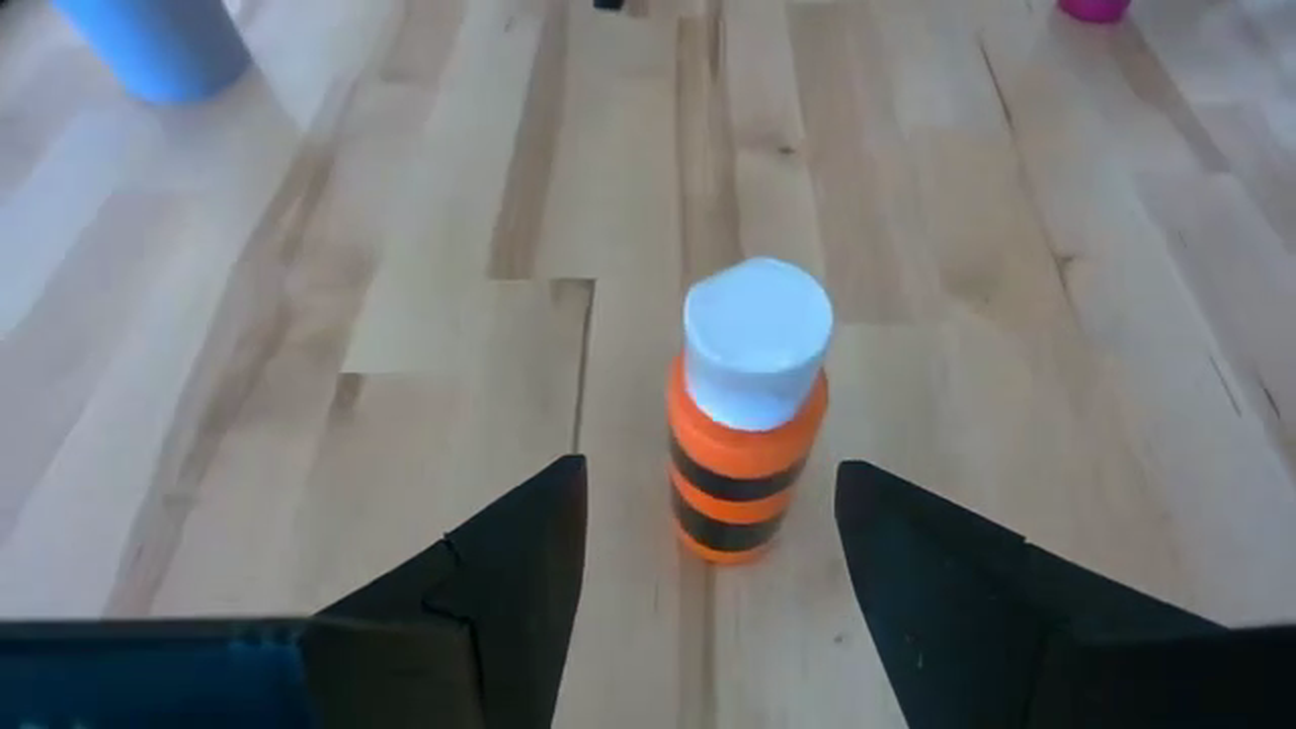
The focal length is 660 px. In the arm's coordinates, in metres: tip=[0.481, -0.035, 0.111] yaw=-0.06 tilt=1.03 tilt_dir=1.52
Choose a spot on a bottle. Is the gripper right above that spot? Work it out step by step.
Bottle: at (744, 383)
Spot straight below the gripper: (697, 645)
Offset right in the picture ~ 0.005 m
Offset up in the picture ~ 0.015 m
Picture right, in the arm's axes = (cos(yaw), sin(yaw)) = (cos(-0.06), sin(-0.06)) = (0.998, -0.060)
Picture up, in the arm's axes = (-sin(yaw), cos(yaw)) = (0.060, 0.998)
Move = offset right * picture right + offset up * picture up = 0.005 * (0.998, -0.060) + 0.015 * (0.060, 0.998) = (0.006, 0.015) m
Goal = tip + move = (0.481, -0.035) + (0.006, 0.015) = (0.487, -0.020) m
Length of the move = sqrt(0.006**2 + 0.015**2) = 0.016 m
Lined up (within 0.02 m)? 0.016 < 0.02, so yes
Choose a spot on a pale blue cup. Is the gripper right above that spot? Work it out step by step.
Pale blue cup: at (169, 41)
Spot straight below the gripper: (697, 645)
Offset right in the picture ~ -0.236 m
Offset up in the picture ~ 0.251 m
Picture right, in the arm's axes = (cos(yaw), sin(yaw)) = (cos(-0.06), sin(-0.06)) = (0.998, -0.060)
Picture up, in the arm's axes = (-sin(yaw), cos(yaw)) = (0.060, 0.998)
Move = offset right * picture right + offset up * picture up = -0.236 * (0.998, -0.060) + 0.251 * (0.060, 0.998) = (-0.220, 0.265) m
Goal = tip + move = (0.481, -0.035) + (-0.220, 0.265) = (0.261, 0.230) m
Length of the move = sqrt((-0.220)**2 + 0.265**2) = 0.344 m
Lined up (within 0.02 m)? 0.344 >= 0.02, so no
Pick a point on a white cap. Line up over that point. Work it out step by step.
White cap: at (758, 310)
Spot straight below the gripper: (697, 645)
Offset right in the picture ~ 0.008 m
Offset up in the picture ~ 0.028 m
Picture right, in the arm's axes = (cos(yaw), sin(yaw)) = (cos(-0.06), sin(-0.06)) = (0.998, -0.060)
Picture up, in the arm's axes = (-sin(yaw), cos(yaw)) = (0.060, 0.998)
Move = offset right * picture right + offset up * picture up = 0.008 * (0.998, -0.060) + 0.028 * (0.060, 0.998) = (0.010, 0.027) m
Goal = tip + move = (0.481, -0.035) + (0.010, 0.027) = (0.491, -0.008) m
Length of the move = sqrt(0.010**2 + 0.027**2) = 0.029 m
Lined up before the move (within 0.02 m)? 0.029 >= 0.02, so no
